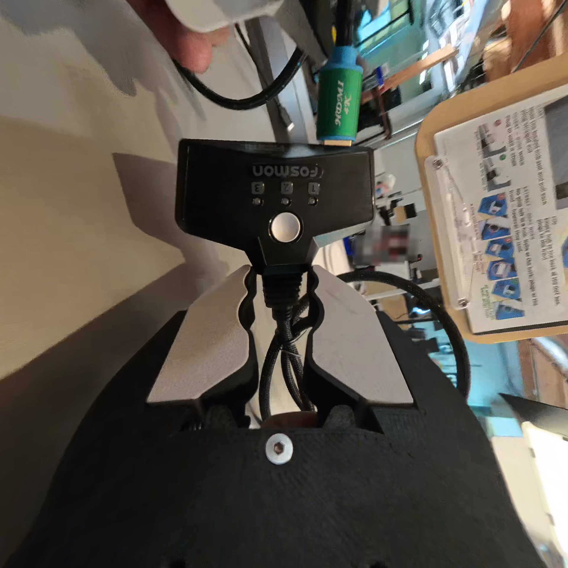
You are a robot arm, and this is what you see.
| closest between the surface at (99, 325) and the instruction sheet at (498, 196) | surface at (99, 325) |
| distance between the surface at (80, 125) and the green plug at (338, 104) (inches) | 4.6 |
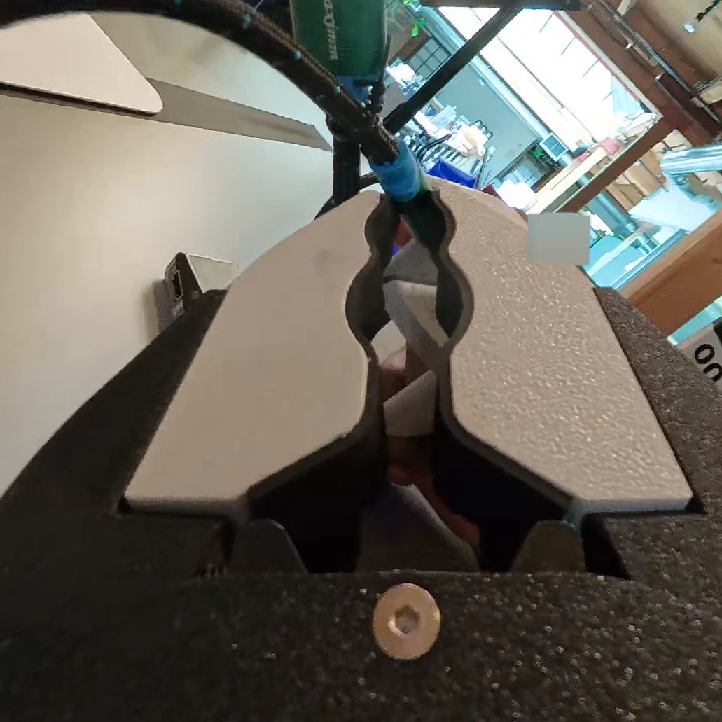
| closest between the surface at (417, 640) and the surface at (423, 323) | surface at (417, 640) |
| distance between the surface at (120, 230) and the surface at (87, 73) (inches) | 5.1 |
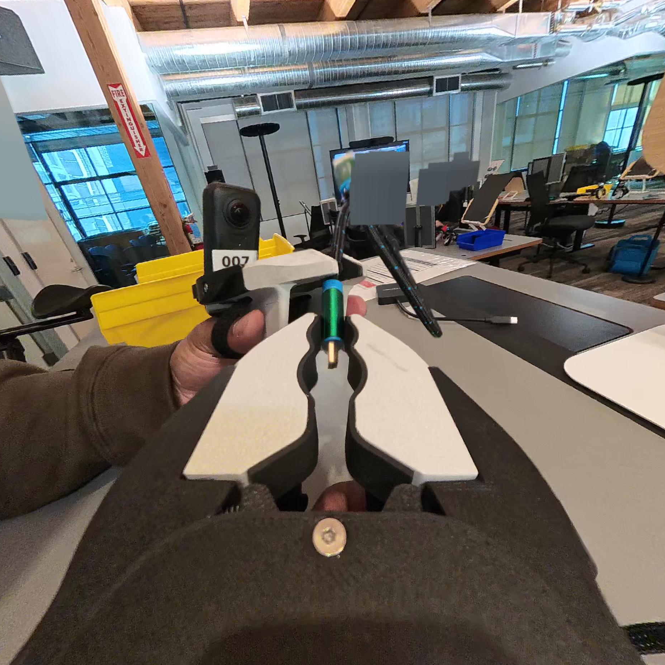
| closest between the yellow bin at (151, 309) and the dark mat at (532, 320) | dark mat |
| distance between the surface at (516, 245) and the yellow bin at (151, 309) (inches) | 100.6 |
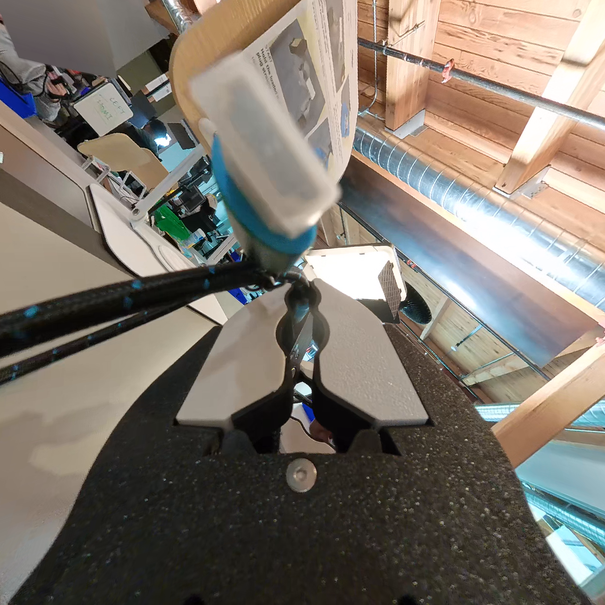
| closest between the surface at (577, 19) and the surface at (425, 143) | surface at (577, 19) |
| distance between the surface at (593, 412) and the surface at (577, 19) (inches) | 104.0 |
